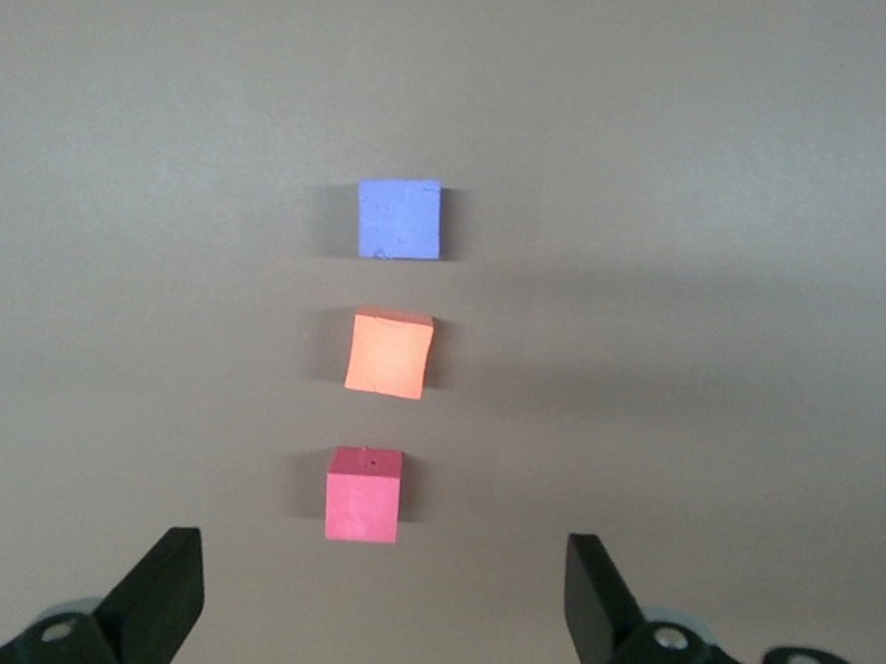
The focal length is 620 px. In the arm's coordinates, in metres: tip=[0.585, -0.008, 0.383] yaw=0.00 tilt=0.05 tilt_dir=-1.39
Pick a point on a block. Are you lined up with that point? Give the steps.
Block: at (392, 339)
Spot straight below the gripper: (407, 354)
Error right in the picture ≈ -0.011 m
Error up in the picture ≈ 0.012 m
Picture right, in the arm's axes = (cos(yaw), sin(yaw)) = (cos(0.00), sin(0.00)) = (1.000, 0.000)
Picture up, in the arm's axes = (-sin(yaw), cos(yaw)) = (0.000, 1.000)
Move = error right × picture right + error up × picture up = -0.011 × (1.000, 0.000) + 0.012 × (0.000, 1.000) = (-0.011, 0.012) m
Goal = tip + move = (0.585, -0.008) + (-0.011, 0.012) = (0.574, 0.004) m
Length of the move = √((-0.011)² + 0.012²) = 0.016 m
Lined up (within 0.02 m)? 0.016 < 0.02, so yes
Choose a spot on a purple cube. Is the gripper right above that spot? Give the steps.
Purple cube: at (399, 209)
Spot straight below the gripper: (407, 354)
Error right in the picture ≈ -0.003 m
Error up in the picture ≈ 0.113 m
Picture right, in the arm's axes = (cos(yaw), sin(yaw)) = (cos(0.00), sin(0.00)) = (1.000, 0.000)
Picture up, in the arm's axes = (-sin(yaw), cos(yaw)) = (0.000, 1.000)
Move = error right × picture right + error up × picture up = -0.003 × (1.000, 0.000) + 0.113 × (0.000, 1.000) = (-0.003, 0.113) m
Goal = tip + move = (0.585, -0.008) + (-0.003, 0.113) = (0.582, 0.105) m
Length of the move = √((-0.003)² + 0.113²) = 0.113 m
Lined up (within 0.02 m)? 0.113 ≥ 0.02, so no
